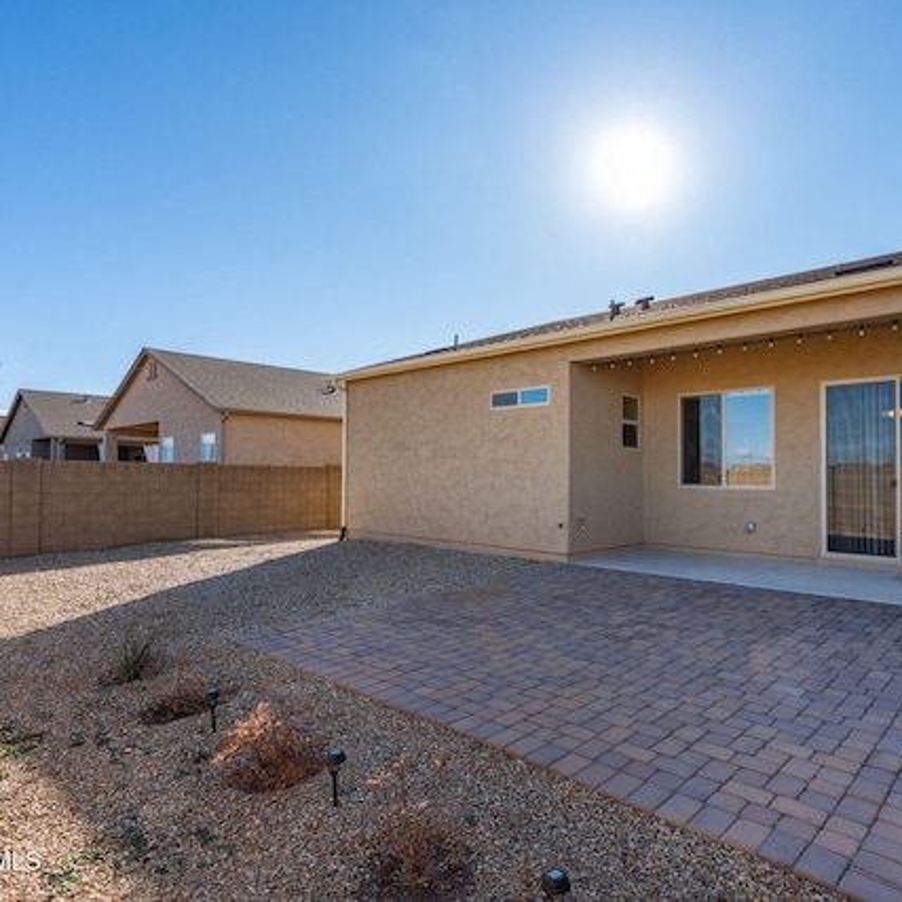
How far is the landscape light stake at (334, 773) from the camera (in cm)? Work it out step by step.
Edge pixels: (336, 747), (336, 807)
True span ≈ 27.2 cm
Apparent span = 807 - 747 = 60 px
Focal length ≈ 620 px
Distance from the camera = focal length × true span / apparent span = 620 × 27.2 / 60 = 281.1 cm
